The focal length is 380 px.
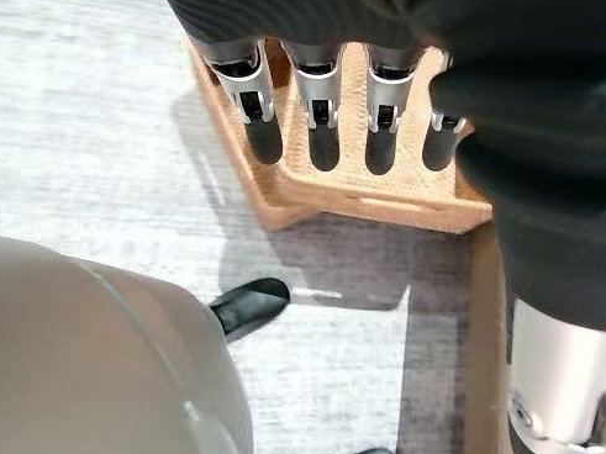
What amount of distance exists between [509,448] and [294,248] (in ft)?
1.263

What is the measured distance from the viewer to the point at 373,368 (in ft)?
1.888

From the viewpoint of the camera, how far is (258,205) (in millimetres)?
561

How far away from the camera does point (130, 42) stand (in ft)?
2.170

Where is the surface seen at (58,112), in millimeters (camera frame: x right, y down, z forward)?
(-363, -170, 625)

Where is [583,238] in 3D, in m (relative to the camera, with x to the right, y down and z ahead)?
(0.039, 0.002, 0.049)

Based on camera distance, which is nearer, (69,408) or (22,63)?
(69,408)

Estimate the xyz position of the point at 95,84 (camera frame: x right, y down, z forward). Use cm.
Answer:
(-31.7, -22.0, 64.0)

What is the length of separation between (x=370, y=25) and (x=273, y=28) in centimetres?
2.2

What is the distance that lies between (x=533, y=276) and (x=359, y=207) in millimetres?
420

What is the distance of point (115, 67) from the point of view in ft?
2.130

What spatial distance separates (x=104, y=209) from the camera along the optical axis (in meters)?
0.600

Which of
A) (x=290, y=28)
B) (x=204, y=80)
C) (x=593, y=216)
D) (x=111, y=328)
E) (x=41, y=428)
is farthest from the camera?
(x=204, y=80)

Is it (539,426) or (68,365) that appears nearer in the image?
(539,426)

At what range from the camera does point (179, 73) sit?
25.91 inches

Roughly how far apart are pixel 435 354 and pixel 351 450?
0.195m

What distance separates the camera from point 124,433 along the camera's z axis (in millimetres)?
165

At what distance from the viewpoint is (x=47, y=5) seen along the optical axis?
65.9 centimetres

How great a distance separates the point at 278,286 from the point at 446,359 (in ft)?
0.976

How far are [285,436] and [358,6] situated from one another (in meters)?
0.585

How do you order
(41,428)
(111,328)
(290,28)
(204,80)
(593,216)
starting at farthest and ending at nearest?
1. (204,80)
2. (111,328)
3. (41,428)
4. (290,28)
5. (593,216)

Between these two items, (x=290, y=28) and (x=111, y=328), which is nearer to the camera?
(x=290, y=28)

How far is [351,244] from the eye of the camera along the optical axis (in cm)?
61.4
